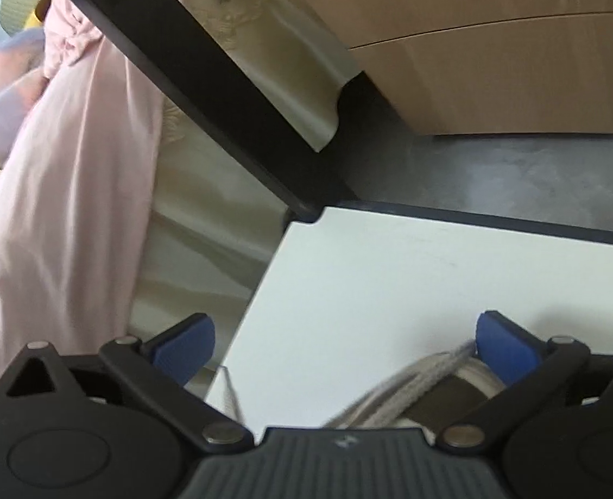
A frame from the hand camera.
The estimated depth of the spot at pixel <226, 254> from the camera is 586 millimetres.
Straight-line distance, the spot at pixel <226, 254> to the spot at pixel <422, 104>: 397 millimetres.
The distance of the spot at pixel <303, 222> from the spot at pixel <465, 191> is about 476 millimetres.
